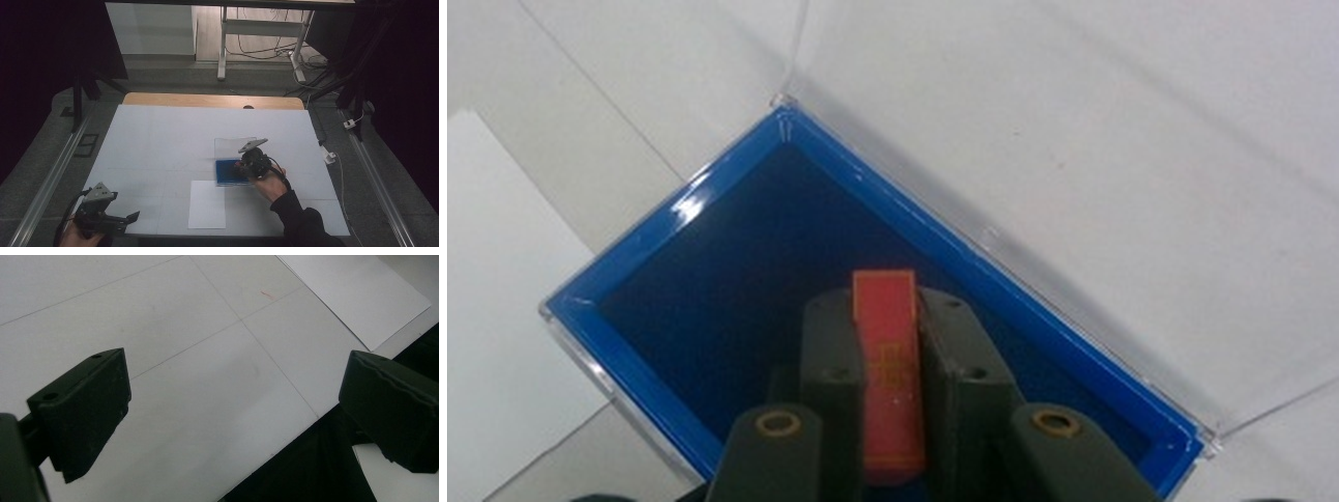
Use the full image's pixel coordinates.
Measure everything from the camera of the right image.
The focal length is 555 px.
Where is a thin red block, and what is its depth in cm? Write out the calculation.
Pixel: (888, 371)
Endpoints: (884, 272), (893, 483)
Size in the image = √((893 − 884)² + (483 − 272)²) = 211 px
True size ≈ 3.6 cm
Distance = focal length × true size / size in the image = 555 × 3.6 / 211 = 9.5 cm
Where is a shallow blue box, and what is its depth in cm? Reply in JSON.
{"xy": [715, 293], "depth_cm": 13.4}
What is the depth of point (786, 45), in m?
0.181
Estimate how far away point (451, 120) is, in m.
0.171
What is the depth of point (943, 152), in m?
0.166
